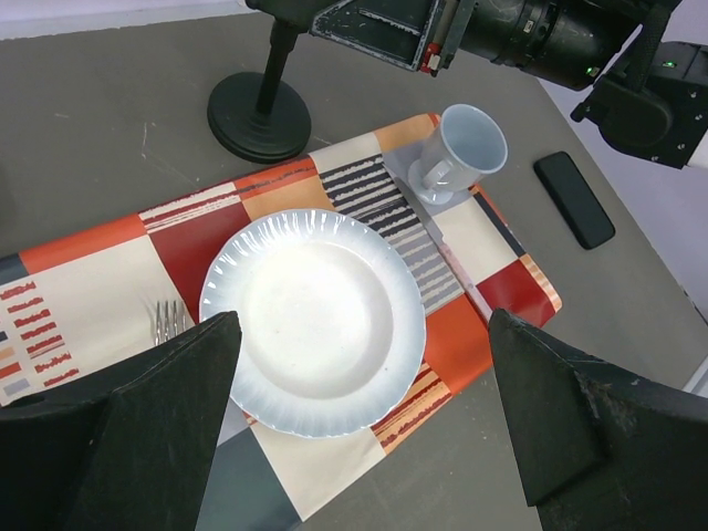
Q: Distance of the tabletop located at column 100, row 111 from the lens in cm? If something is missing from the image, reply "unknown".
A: 41.5
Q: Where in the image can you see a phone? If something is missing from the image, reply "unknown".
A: column 573, row 199
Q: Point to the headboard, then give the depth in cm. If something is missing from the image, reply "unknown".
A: unknown
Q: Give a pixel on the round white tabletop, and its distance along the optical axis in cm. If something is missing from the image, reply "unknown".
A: unknown
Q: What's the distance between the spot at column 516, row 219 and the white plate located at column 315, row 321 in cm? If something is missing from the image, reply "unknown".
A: 32.7
